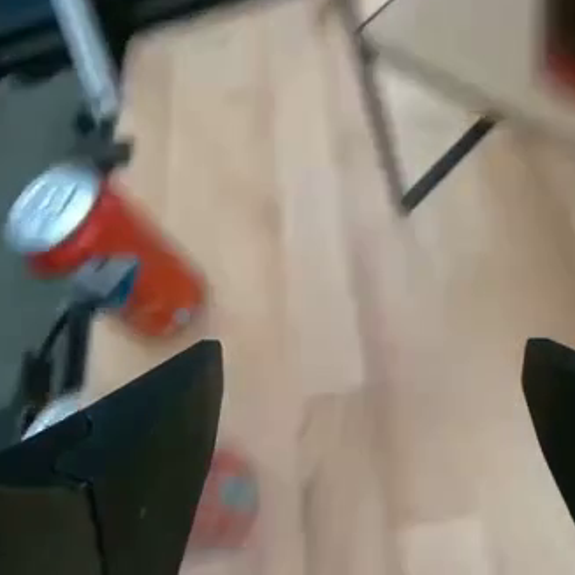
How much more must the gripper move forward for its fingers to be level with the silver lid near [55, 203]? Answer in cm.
20.4 centimeters
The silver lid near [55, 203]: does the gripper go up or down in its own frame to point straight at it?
down
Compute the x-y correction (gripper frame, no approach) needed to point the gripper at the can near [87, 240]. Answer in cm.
13.8 centimeters to the left, 3.9 centimeters down
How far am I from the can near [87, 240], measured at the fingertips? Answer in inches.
9.4 inches
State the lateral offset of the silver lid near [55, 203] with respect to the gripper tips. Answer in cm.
15.9 centimeters to the left
